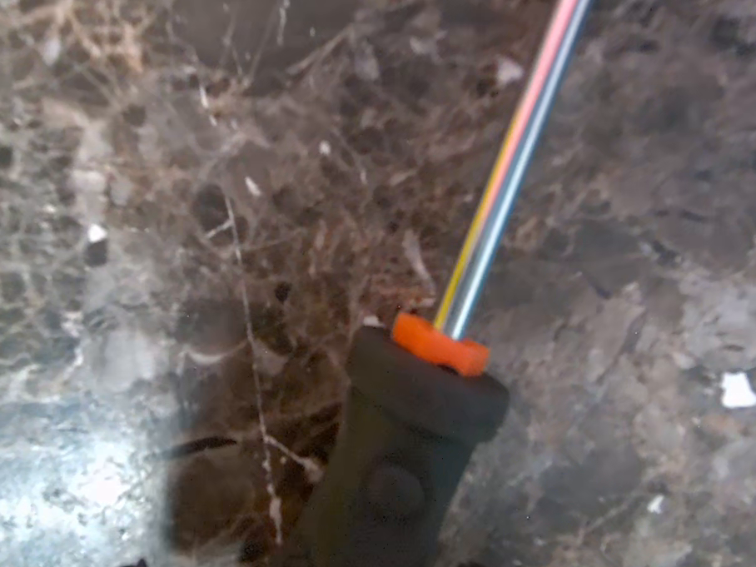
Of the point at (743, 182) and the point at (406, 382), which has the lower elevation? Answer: point at (743, 182)
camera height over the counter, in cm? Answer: 9.5
